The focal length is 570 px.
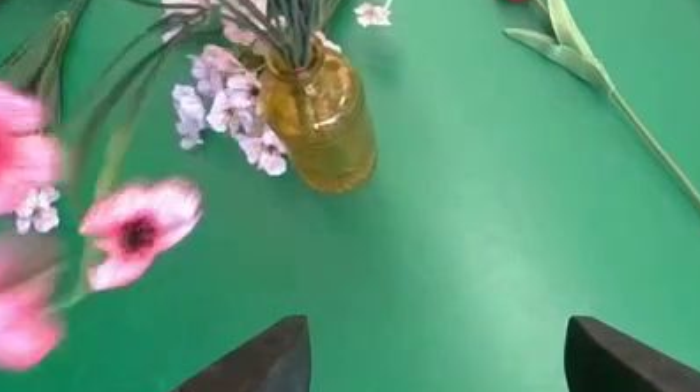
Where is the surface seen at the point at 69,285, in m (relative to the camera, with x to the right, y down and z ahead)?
(-0.210, 0.068, 0.438)

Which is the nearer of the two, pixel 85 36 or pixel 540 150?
pixel 540 150

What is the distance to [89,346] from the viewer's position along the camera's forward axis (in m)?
0.42

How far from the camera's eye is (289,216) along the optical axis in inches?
16.93

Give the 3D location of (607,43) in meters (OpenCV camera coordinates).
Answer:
(0.200, -0.118, 0.442)

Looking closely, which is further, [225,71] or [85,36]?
[85,36]

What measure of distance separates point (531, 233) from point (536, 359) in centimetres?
8.7

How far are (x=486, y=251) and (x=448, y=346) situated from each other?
2.85 inches

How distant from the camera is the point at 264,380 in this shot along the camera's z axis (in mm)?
76

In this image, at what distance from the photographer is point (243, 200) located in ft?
1.45

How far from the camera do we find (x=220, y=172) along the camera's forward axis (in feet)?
1.49

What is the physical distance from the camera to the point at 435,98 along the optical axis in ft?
1.47

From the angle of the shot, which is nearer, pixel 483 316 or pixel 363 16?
pixel 483 316

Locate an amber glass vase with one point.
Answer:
(319,120)

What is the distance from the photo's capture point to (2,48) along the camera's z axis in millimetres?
535

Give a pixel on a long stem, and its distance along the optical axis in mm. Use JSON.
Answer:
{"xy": [683, 179], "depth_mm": 389}

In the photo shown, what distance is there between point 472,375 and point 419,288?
0.07m

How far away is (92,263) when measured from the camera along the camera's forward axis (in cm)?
44.0

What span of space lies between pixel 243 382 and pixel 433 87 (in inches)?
15.80
